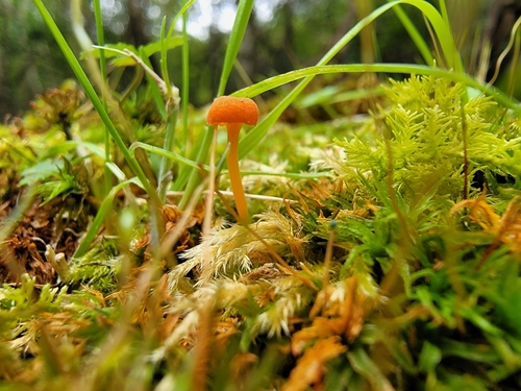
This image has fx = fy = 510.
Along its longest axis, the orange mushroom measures 0.024m.
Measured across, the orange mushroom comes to 0.009m.
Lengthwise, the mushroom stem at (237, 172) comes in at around 0.021m.
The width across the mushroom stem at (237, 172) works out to 0.002m.
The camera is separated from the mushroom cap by 0.095m.
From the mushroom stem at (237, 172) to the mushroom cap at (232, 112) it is 0.014m.
